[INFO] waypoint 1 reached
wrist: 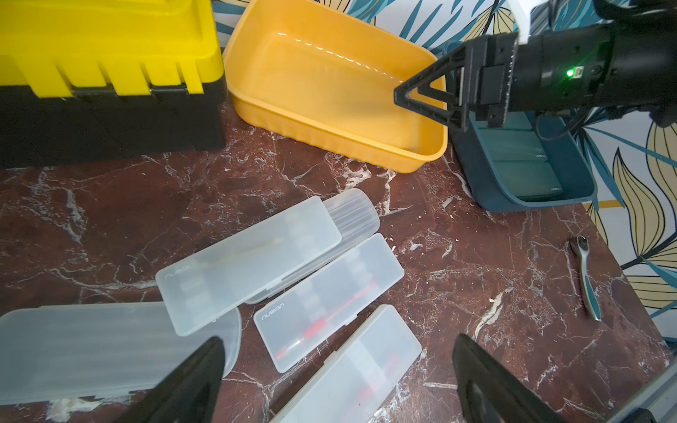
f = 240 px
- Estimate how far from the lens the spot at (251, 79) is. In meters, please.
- 0.403 metres, roughly.
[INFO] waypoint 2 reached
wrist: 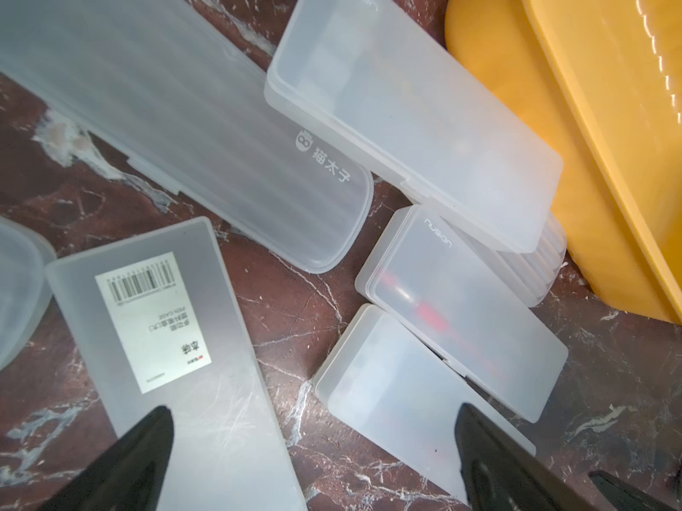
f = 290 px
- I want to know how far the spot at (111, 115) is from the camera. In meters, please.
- The depth is 0.126 metres.
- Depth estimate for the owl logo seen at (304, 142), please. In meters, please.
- The depth is 0.164 metres.
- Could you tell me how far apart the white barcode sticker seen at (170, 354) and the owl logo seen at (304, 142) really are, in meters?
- About 0.127 metres, straight-line.
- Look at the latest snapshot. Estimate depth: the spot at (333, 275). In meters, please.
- I'd estimate 0.195 metres.
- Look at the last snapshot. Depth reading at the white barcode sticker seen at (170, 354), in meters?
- That's 0.130 metres.
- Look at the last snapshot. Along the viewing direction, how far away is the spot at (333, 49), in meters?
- It's about 0.138 metres away.
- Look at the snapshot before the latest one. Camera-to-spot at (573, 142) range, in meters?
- Approximately 0.470 metres.
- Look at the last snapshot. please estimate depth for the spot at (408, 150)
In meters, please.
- 0.164 metres.
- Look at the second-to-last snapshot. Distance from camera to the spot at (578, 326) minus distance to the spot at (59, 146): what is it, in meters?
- Approximately 0.149 metres.
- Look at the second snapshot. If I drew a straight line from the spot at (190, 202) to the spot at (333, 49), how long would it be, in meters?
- Around 0.105 metres, point to point.
